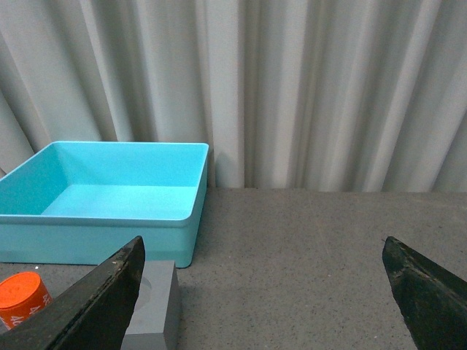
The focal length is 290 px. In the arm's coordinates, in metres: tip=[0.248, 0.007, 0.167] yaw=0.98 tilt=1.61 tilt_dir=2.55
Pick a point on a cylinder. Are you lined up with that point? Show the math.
Cylinder: at (22, 297)
Spot straight below the gripper: below the picture
Gap right in the picture: about -0.228 m
Gap up in the picture: about 0.123 m
Picture right, in the arm's axes = (cos(yaw), sin(yaw)) = (cos(0.98), sin(0.98)) = (0.557, 0.830)
Picture up, in the arm's axes = (-sin(yaw), cos(yaw)) = (-0.830, 0.557)
Move = gap right * picture right + gap up * picture up = -0.228 * (0.557, 0.830) + 0.123 * (-0.830, 0.557) = (-0.229, -0.121) m
Goal = tip + move = (0.248, 0.007) + (-0.229, -0.121) = (0.019, -0.114) m
Length of the move = sqrt((-0.229)^2 + (-0.121)^2) = 0.259 m
Lined up (within 0.02 m)? 0.259 >= 0.02, so no
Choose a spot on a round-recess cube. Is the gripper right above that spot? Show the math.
Round-recess cube: at (155, 310)
Spot straight below the gripper: below the picture
Gap right in the picture: about -0.091 m
Gap up in the picture: about 0.114 m
Picture right, in the arm's axes = (cos(yaw), sin(yaw)) = (cos(0.98), sin(0.98)) = (0.557, 0.830)
Picture up, in the arm's axes = (-sin(yaw), cos(yaw)) = (-0.830, 0.557)
Move = gap right * picture right + gap up * picture up = -0.091 * (0.557, 0.830) + 0.114 * (-0.830, 0.557) = (-0.145, -0.012) m
Goal = tip + move = (0.248, 0.007) + (-0.145, -0.012) = (0.103, -0.005) m
Length of the move = sqrt((-0.145)^2 + (-0.012)^2) = 0.145 m
Lined up (within 0.02 m)? 0.145 >= 0.02, so no
